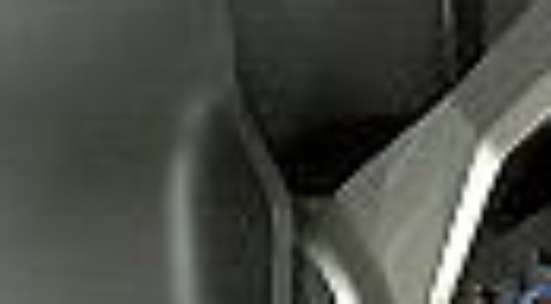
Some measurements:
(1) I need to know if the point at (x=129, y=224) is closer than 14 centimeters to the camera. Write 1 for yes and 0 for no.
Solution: 0
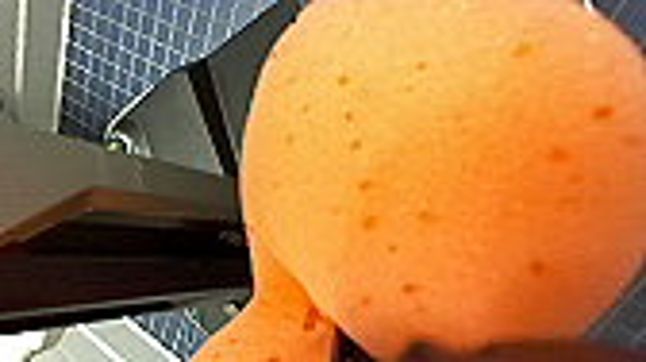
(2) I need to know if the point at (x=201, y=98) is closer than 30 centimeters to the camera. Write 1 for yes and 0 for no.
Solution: 0
